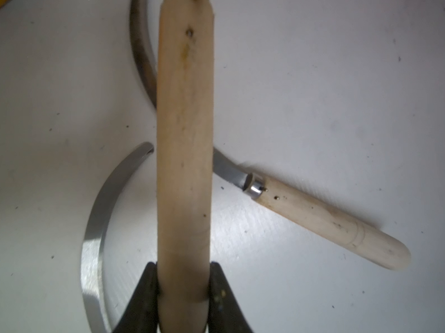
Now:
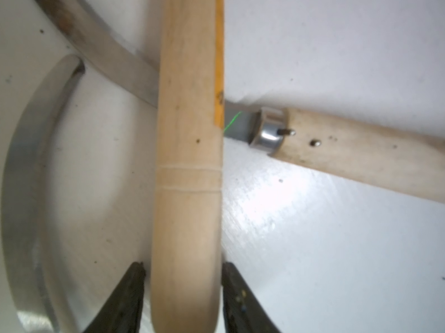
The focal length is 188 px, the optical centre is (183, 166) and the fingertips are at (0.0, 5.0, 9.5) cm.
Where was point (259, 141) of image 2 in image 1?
[249, 190]
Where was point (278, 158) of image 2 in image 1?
[257, 202]
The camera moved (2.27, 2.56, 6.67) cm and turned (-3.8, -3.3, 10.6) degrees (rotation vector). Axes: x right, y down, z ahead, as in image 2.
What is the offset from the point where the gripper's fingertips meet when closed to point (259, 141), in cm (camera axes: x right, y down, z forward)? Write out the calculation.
In image 1: (249, 190)
Lens distortion: small, but non-square pixels can throw off triangulation
Depth ~ 7.6 cm
Right of the camera = (x - centre x) * depth / focal length = (259 - 183) * 7.6 / 188 = 3.1 cm
Down from the camera = (y - centre y) * depth / focal length = (141 - 166) * 7.6 / 188 = -1.0 cm
From the fingertips = (right, down, depth) - fingertips = (3.1, -1.0, 7.6) - (0.0, 5.0, 9.5) = (3.1, -6.0, -1.9) cm
If I closed now, would that point be between the fingertips? no
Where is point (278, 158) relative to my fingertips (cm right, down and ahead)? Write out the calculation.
In image 1: (257, 202)
Lens distortion: small, but non-square pixels can throw off triangulation
Depth ~ 7.7 cm
Right of the camera = (x - centre x) * depth / focal length = (278 - 183) * 7.7 / 188 = 3.9 cm
Down from the camera = (y - centre y) * depth / focal length = (158 - 166) * 7.7 / 188 = -0.3 cm
From the fingertips = (right, down, depth) - fingertips = (3.9, -0.3, 7.7) - (0.0, 5.0, 9.5) = (3.9, -5.3, -1.8) cm
If I closed now, would that point be between the fingertips? no
